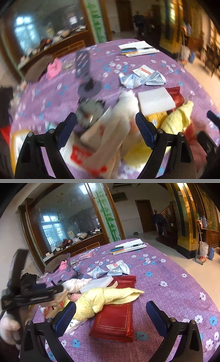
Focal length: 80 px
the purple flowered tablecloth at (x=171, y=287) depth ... 0.174 metres
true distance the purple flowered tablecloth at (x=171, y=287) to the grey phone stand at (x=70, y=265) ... 0.374 metres
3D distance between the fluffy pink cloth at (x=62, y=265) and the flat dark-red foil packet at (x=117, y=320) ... 0.588 metres
